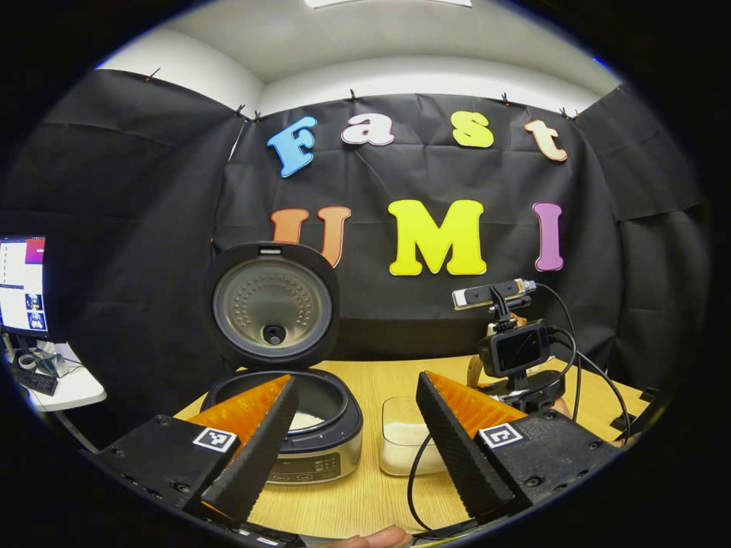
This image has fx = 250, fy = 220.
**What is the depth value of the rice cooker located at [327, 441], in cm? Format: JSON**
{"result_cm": 19.7}

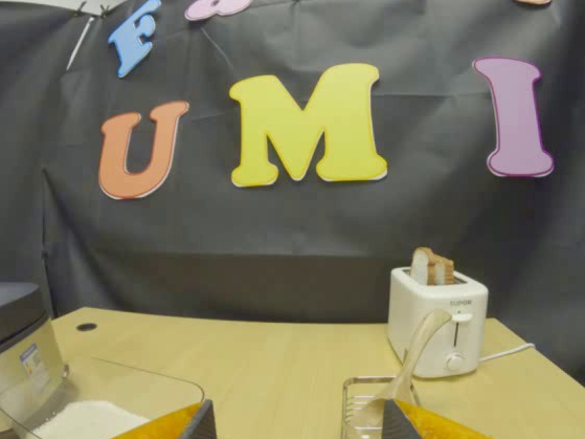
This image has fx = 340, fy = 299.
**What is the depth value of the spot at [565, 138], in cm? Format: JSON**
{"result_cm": 55.2}

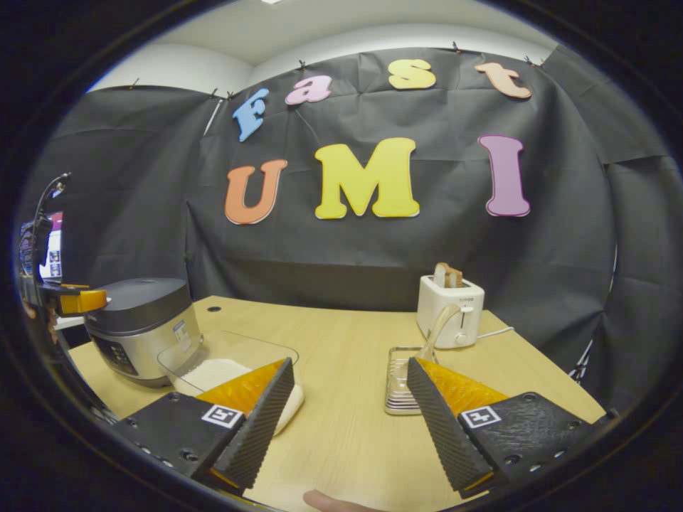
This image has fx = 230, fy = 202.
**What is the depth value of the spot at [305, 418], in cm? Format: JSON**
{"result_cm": 26.2}

